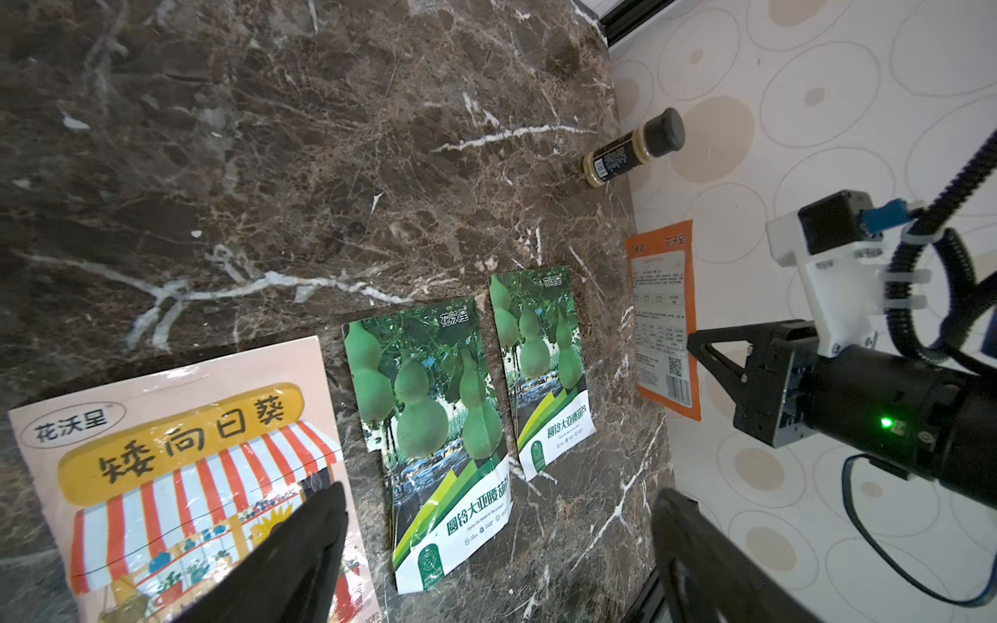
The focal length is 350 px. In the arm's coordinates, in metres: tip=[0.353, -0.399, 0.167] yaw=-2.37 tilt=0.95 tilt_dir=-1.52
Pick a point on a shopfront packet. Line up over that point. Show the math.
Shopfront packet: at (184, 464)
Where the gripper would land: (319, 442)
Gap right in the picture ≈ -0.059 m
Gap up in the picture ≈ -0.002 m
Picture right, in the arm's axes = (cos(yaw), sin(yaw)) = (cos(-2.37), sin(-2.37)) = (-0.717, -0.697)
Picture up, in the arm's axes = (-sin(yaw), cos(yaw)) = (0.697, -0.717)
Move = gap right · picture right + gap up · picture up = -0.059 · (-0.717, -0.697) + (-0.002) · (0.697, -0.717) = (0.041, 0.043) m
New position = tip + move = (0.353, -0.399) + (0.041, 0.043) = (0.394, -0.356) m
Distance to move = √(0.041² + 0.043²) = 0.059 m
Lined up before the move (within 0.02 m)? 0.059 ≥ 0.02, so no
